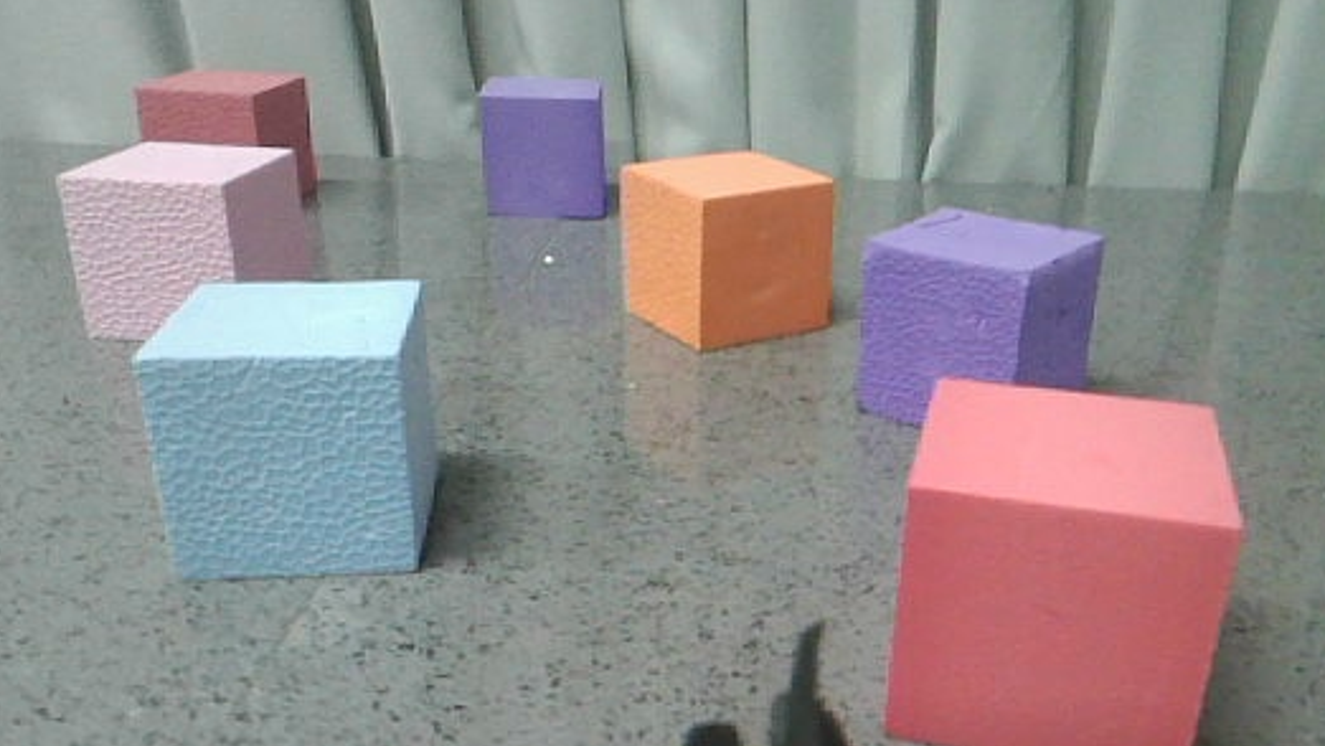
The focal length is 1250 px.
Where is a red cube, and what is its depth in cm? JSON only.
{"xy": [1074, 521], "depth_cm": 23.4}
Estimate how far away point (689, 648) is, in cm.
29.3
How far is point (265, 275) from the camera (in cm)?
47.5
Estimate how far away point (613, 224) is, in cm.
63.6
